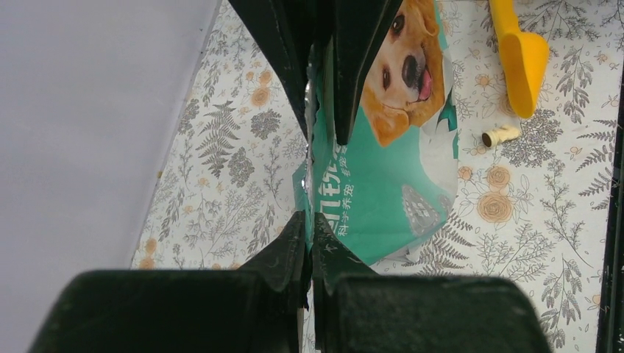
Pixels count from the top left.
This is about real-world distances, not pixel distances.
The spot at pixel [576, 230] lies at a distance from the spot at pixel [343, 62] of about 40.8 cm.
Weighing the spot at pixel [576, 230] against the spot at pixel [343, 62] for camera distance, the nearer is the spot at pixel [343, 62].
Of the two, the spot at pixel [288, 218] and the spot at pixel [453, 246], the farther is the spot at pixel [288, 218].
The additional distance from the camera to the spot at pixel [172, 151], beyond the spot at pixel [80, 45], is 15.1 cm.
